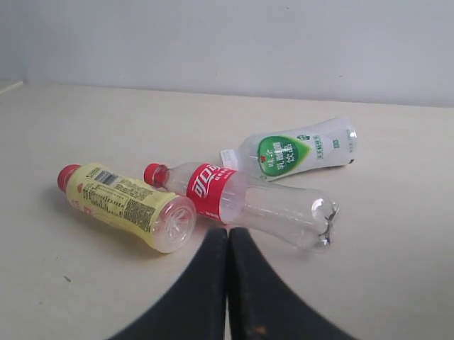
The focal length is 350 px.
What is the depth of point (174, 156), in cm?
56.0
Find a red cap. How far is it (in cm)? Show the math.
Position in the image: (67, 171)
Opposite edges: (59, 187), (72, 164)
Apparent size = √((72 - 59)² + (187 - 164)²) = 26 px
Actual size ≈ 3.4 cm
Depth = focal length × actual size / apparent size = 350 × 3.4 / 26 = 45.8 cm
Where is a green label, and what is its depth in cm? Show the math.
Position in the image: (281, 154)
Opposite edges: (257, 156), (306, 156)
Apparent size = 306 - 257 = 49 px
Actual size ≈ 6.3 cm
Depth = focal length × actual size / apparent size = 350 × 6.3 / 49 = 45.0 cm
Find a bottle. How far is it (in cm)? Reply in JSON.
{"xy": [161, 217], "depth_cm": 35.8}
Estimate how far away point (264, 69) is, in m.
0.69
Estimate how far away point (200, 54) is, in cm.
72.3
